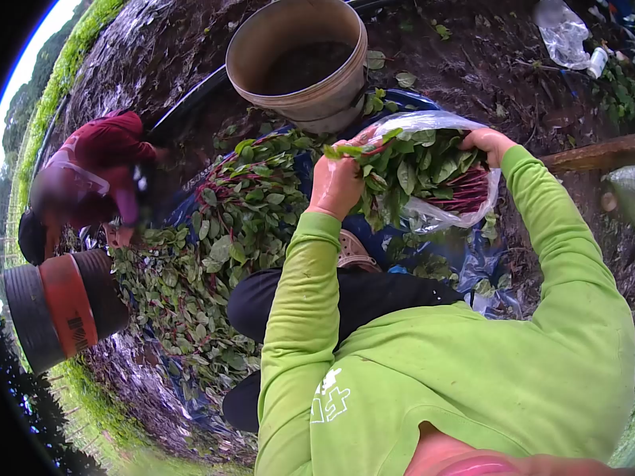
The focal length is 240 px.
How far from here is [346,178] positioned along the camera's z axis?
33.0 centimetres

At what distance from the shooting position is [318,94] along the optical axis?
1.329 feet

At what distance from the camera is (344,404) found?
20.7cm

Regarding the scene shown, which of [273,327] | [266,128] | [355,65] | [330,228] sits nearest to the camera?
[273,327]

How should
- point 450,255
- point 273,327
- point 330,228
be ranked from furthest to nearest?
point 450,255 → point 330,228 → point 273,327

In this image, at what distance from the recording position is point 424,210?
1.478 feet

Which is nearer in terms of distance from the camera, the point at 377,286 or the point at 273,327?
the point at 273,327

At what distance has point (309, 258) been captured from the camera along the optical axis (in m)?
0.33

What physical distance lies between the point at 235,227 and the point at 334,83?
23.92 inches

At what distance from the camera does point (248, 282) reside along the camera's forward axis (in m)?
0.41

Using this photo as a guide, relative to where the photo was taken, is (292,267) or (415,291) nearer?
(292,267)

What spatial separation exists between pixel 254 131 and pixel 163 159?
16.75 inches

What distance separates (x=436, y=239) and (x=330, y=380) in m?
0.60

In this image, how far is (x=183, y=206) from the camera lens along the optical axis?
89.6 cm

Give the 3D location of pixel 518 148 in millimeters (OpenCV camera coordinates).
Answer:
(339, -157, 290)

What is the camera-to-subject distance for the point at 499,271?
0.67 metres

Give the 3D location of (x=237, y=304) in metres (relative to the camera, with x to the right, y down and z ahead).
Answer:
(-0.137, 0.111, 0.387)

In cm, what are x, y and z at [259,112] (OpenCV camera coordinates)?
(-21.8, -44.1, 77.0)

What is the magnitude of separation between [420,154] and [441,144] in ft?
0.18

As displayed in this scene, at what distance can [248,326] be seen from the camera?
1.250ft

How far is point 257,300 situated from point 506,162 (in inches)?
19.41

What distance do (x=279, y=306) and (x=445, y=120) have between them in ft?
1.40

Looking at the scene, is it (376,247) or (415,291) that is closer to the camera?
(415,291)
